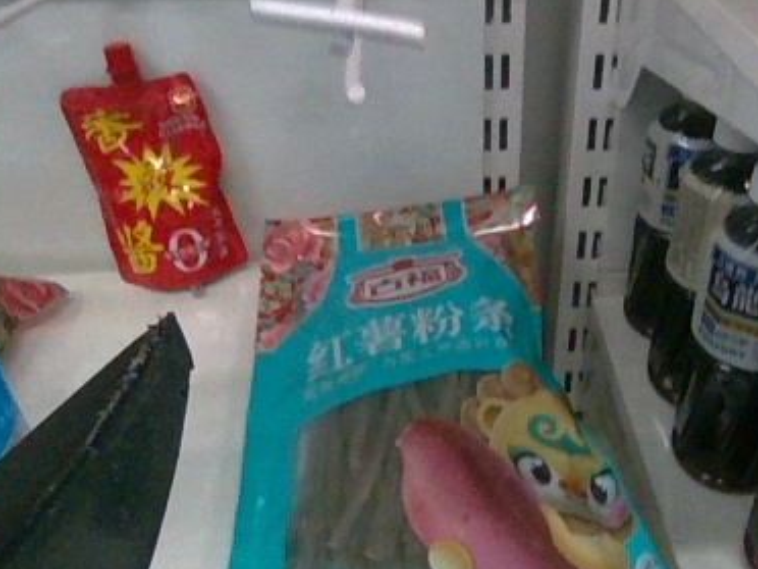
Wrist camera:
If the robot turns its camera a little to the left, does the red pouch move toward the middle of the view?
Yes

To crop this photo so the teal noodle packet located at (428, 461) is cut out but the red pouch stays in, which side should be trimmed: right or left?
Right

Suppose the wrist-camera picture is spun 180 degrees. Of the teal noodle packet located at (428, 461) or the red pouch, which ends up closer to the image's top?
The teal noodle packet

